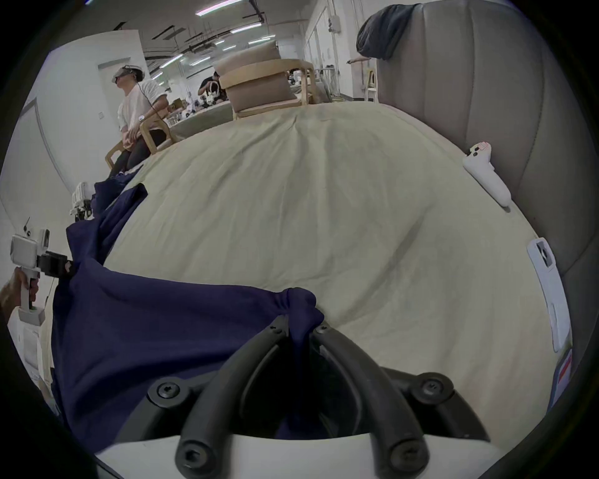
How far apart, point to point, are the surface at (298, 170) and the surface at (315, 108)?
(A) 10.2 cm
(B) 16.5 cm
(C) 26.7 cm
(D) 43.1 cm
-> D
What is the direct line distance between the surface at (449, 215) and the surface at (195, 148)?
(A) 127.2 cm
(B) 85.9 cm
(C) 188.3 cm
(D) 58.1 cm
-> D
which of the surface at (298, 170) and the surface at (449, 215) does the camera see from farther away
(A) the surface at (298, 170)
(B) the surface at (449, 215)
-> A
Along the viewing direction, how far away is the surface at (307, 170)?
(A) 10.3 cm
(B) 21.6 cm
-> B
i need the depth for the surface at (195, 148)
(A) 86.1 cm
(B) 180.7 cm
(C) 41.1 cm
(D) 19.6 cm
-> C
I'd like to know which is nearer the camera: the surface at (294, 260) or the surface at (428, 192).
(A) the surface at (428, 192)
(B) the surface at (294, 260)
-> B
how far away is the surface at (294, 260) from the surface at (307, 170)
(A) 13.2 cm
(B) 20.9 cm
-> A
